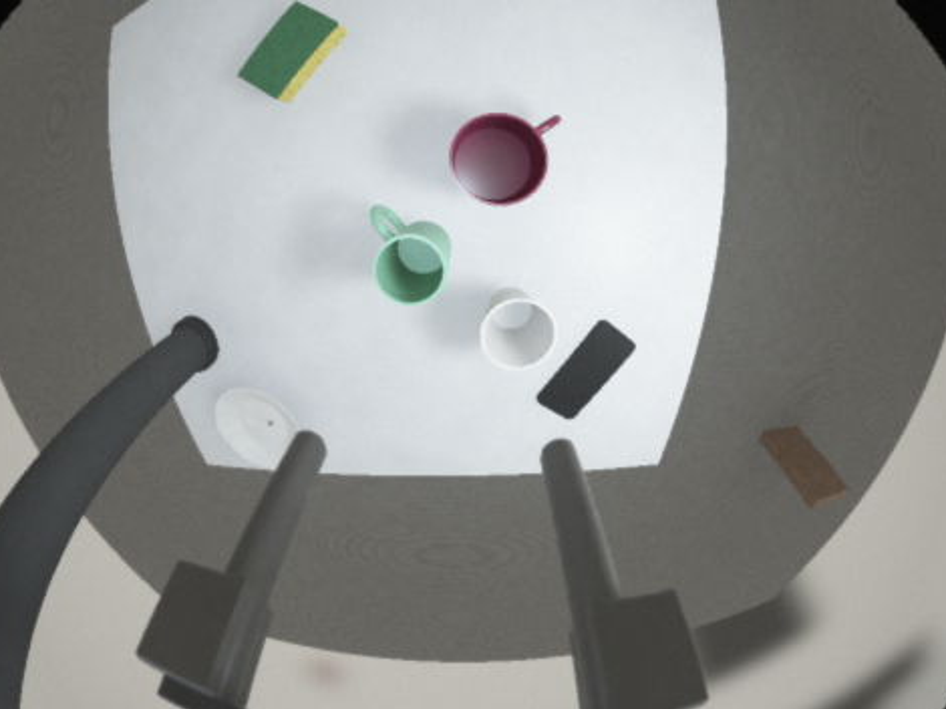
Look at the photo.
Prompt: How far is the sponge from where the fingertips are?
A: 423 millimetres B: 742 millimetres
Response: A

Prompt: wrist camera vertical offset from the gripper's centerline to the mug near (x=409, y=258)
[millimeters] Roughly is fine.
Response: Up by 7 millimetres.

Prompt: How far is it, along the gripper's heading, from the fingertips to the spot at pixel (x=641, y=293)?
A: 325 millimetres B: 679 millimetres C: 1417 millimetres D: 2959 millimetres
Response: A

